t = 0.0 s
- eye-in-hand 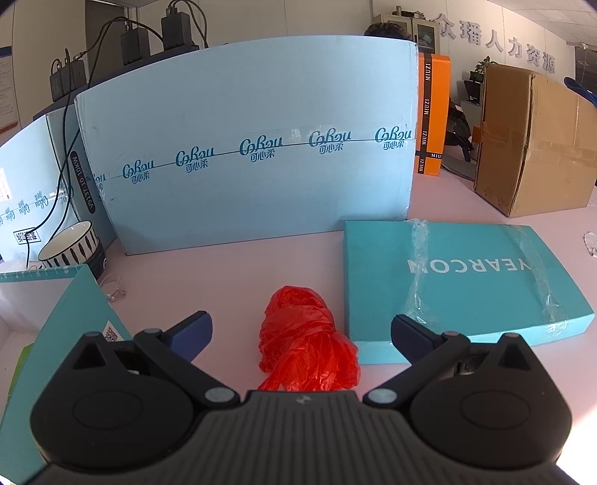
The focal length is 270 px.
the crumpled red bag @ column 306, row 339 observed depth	17.9cm.
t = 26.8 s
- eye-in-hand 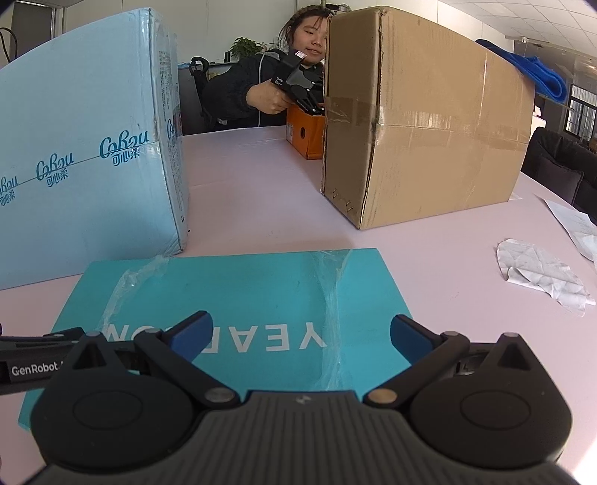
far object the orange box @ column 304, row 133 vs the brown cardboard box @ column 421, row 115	The orange box.
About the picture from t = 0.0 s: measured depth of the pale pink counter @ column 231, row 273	35.2cm.
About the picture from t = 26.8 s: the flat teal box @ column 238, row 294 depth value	21.7cm.
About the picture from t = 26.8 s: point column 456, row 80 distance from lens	26.7cm.
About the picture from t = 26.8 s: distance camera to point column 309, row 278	23.5cm.
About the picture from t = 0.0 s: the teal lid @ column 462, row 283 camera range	25.4cm.
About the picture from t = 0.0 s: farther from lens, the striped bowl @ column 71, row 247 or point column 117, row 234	Point column 117, row 234.
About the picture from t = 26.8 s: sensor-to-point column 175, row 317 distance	19.3cm.
